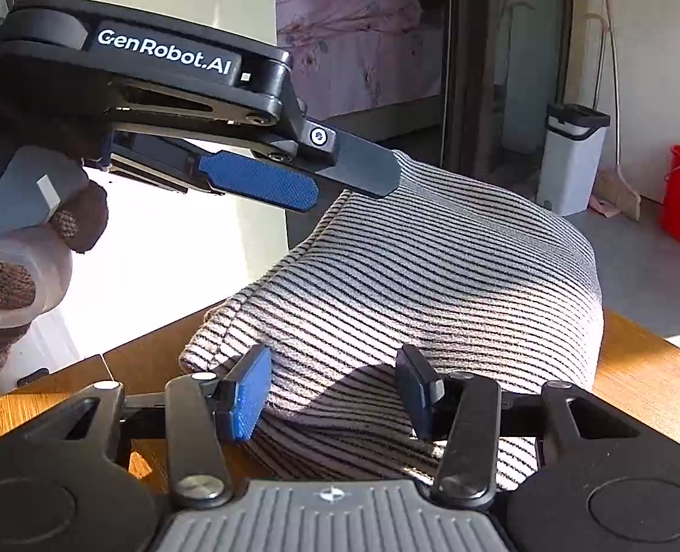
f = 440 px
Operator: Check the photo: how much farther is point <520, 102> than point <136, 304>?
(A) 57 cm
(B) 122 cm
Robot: (B) 122 cm
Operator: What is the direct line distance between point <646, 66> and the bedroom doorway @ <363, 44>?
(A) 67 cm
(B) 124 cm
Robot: (B) 124 cm
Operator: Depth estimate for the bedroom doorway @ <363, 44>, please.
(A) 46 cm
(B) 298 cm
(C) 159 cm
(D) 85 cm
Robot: (C) 159 cm
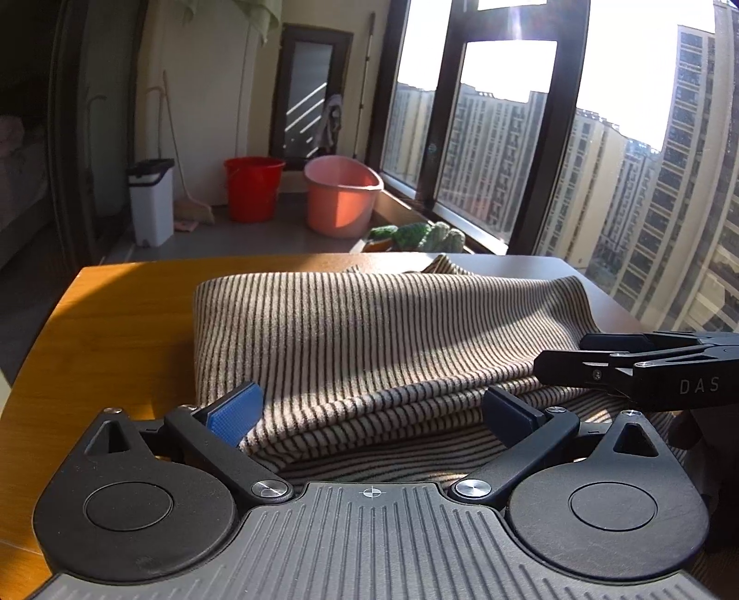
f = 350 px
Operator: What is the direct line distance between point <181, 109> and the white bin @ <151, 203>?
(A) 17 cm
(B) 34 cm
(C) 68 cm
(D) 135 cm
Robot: (C) 68 cm
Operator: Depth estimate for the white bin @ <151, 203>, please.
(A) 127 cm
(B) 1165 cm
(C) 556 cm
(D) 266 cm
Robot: (A) 127 cm
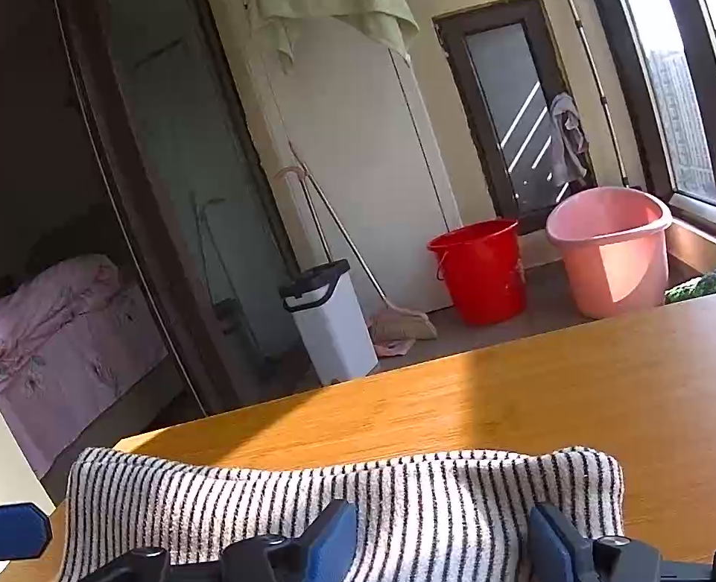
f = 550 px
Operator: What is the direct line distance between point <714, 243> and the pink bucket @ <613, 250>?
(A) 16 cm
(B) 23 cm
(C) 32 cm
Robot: (C) 32 cm
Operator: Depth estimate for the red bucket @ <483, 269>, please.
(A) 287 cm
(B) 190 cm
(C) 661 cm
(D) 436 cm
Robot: (B) 190 cm
